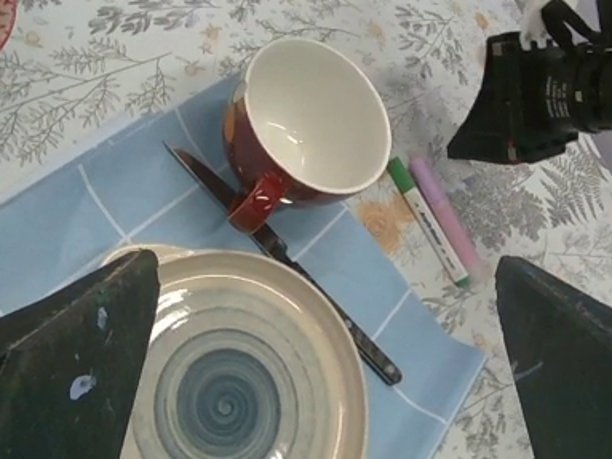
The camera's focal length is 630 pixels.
Straight-line distance, the spot at (368, 119) to the plate @ (347, 443): 21.5 cm.
Relative to the camera, the spot at (520, 130) sits at a depth of 45.4 cm.
Seen from the camera, the plate @ (347, 443) lies at a depth of 40.4 cm.
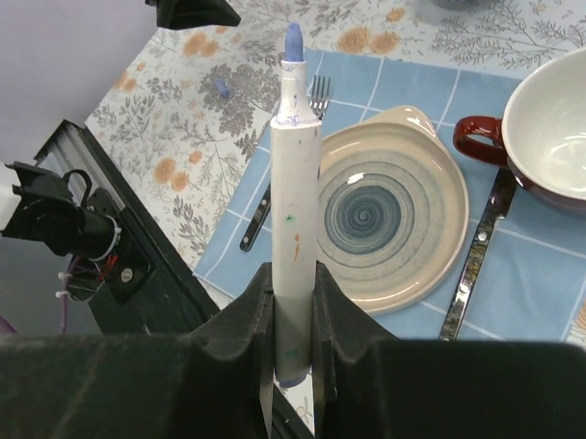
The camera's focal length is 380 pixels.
Straight-line distance, the white pen @ (295, 179) to the spot at (565, 253): 28.2 cm.
Relative to the camera, the spot at (226, 288) sits at a depth of 41.3 cm.
Seen from the camera, the spot at (206, 41) lies at a depth of 58.5 cm.
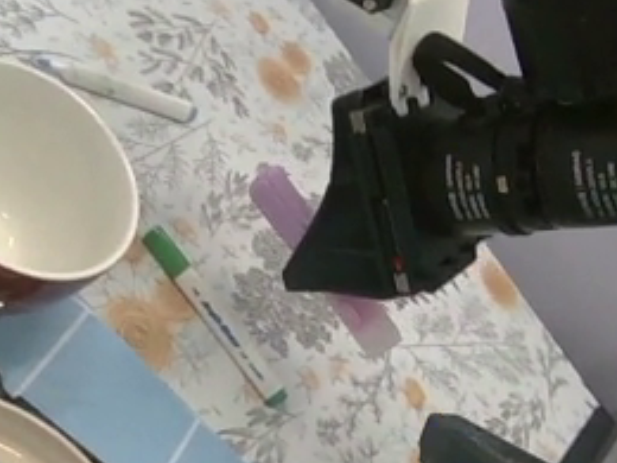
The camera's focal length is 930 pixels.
Straight-line distance, the spot at (421, 172) to the spot at (160, 295): 16.2 cm.
Relative to the camera, the white pen @ (115, 93) sits at a depth of 56.7 cm.
Seen from the camera, the spot at (160, 295) lies at a depth of 51.1 cm.
